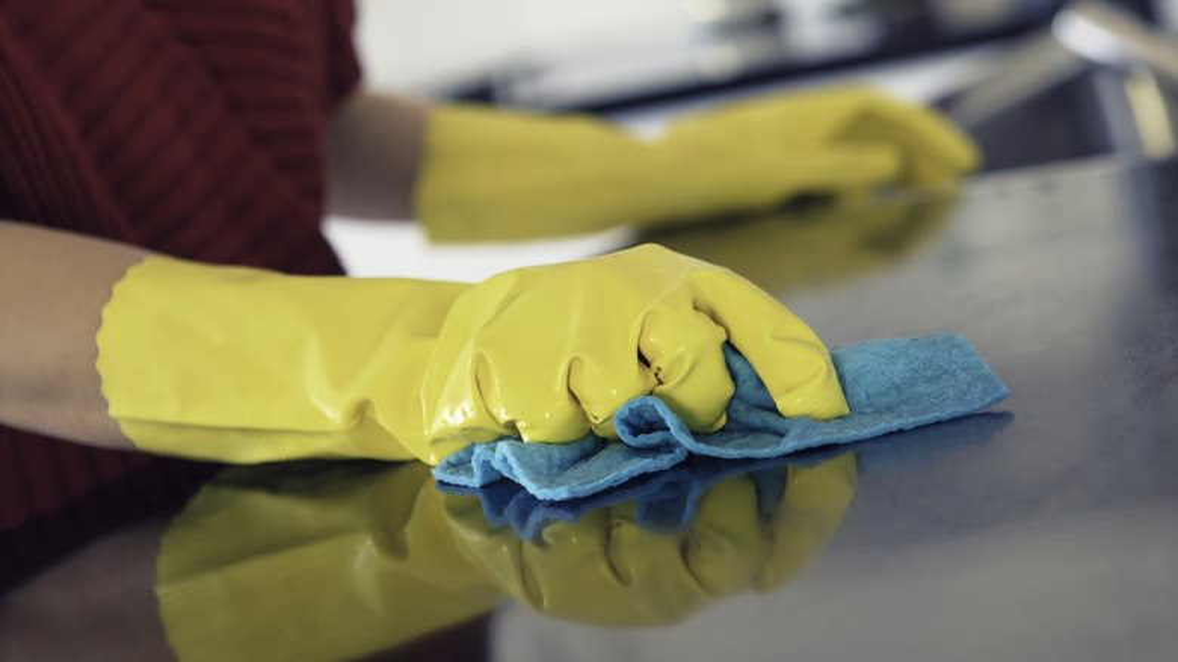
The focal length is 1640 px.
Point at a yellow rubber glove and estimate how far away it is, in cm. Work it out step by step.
Position in the image: (435, 354)
Opposite edges: (103, 366), (822, 348)
Span in pixels = √((822 - 103)² + (366 - 348)²) = 719 px
Real span ≈ 25.4 cm
Distance = focal length · real span / span in pixels = 1640 · 25.4 / 719 = 57.9 cm
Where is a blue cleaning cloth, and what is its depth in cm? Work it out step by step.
Position in the image: (751, 420)
Opposite edges: (438, 479), (991, 371)
Span in pixels = √((991 - 438)² + (479 - 371)²) = 563 px
Real span ≈ 18.4 cm
Distance = focal length · real span / span in pixels = 1640 · 18.4 / 563 = 53.6 cm
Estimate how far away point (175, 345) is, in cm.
62.2
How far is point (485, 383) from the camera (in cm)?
54.5
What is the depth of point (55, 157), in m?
0.741
